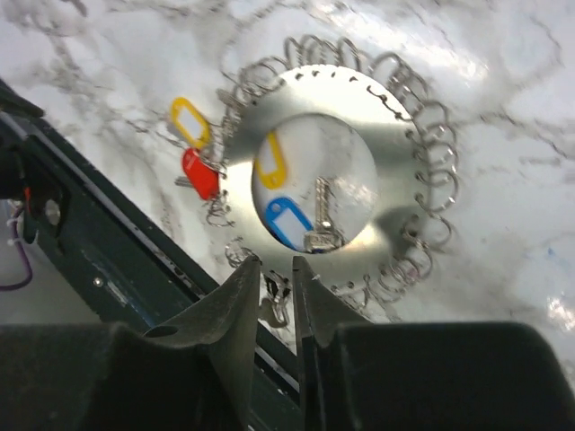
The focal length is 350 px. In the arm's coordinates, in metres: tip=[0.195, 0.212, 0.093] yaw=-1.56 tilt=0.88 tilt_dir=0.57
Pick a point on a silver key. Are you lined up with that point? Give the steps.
Silver key: pixel (322, 240)
Where the gripper would land, going straight down: (351, 230)
Offset right in the picture ≈ -0.020 m
Offset up in the picture ≈ -0.008 m
Picture right, in the arm's axes = (cos(yaw), sin(yaw)) = (cos(-1.56), sin(-1.56)) = (0.011, -1.000)
Picture up, in the arm's axes = (-sin(yaw), cos(yaw)) = (1.000, 0.011)
Move = offset right * picture right + offset up * picture up = -0.020 * (0.011, -1.000) + (-0.008) * (1.000, 0.011) = (-0.008, 0.020) m
New position = tip + move = (0.195, 0.212) + (-0.008, 0.020) = (0.187, 0.232) m
Length of the move = sqrt((-0.008)^2 + 0.020^2) = 0.022 m
Lined up (within 0.02 m)? 0.022 >= 0.02, so no
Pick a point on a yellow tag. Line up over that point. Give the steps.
Yellow tag: pixel (189, 120)
Where the gripper would land, going straight down: (351, 230)
Offset right in the picture ≈ -0.135 m
Offset up in the picture ≈ 0.074 m
Picture right, in the arm's axes = (cos(yaw), sin(yaw)) = (cos(-1.56), sin(-1.56)) = (0.011, -1.000)
Picture up, in the arm's axes = (-sin(yaw), cos(yaw)) = (1.000, 0.011)
Move = offset right * picture right + offset up * picture up = -0.135 * (0.011, -1.000) + 0.074 * (1.000, 0.011) = (0.073, 0.136) m
New position = tip + move = (0.195, 0.212) + (0.073, 0.136) = (0.268, 0.348) m
Length of the move = sqrt(0.073^2 + 0.136^2) = 0.154 m
Lined up before the move (within 0.02 m)? 0.154 >= 0.02, so no
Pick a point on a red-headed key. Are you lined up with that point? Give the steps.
Red-headed key: pixel (204, 179)
Where the gripper would land, going straight down: (351, 230)
Offset right in the picture ≈ -0.121 m
Offset up in the picture ≈ 0.029 m
Picture right, in the arm's axes = (cos(yaw), sin(yaw)) = (cos(-1.56), sin(-1.56)) = (0.011, -1.000)
Picture up, in the arm's axes = (-sin(yaw), cos(yaw)) = (1.000, 0.011)
Move = offset right * picture right + offset up * picture up = -0.121 * (0.011, -1.000) + 0.029 * (1.000, 0.011) = (0.028, 0.121) m
New position = tip + move = (0.195, 0.212) + (0.028, 0.121) = (0.223, 0.333) m
Length of the move = sqrt(0.028^2 + 0.121^2) = 0.124 m
Lined up (within 0.02 m)? 0.124 >= 0.02, so no
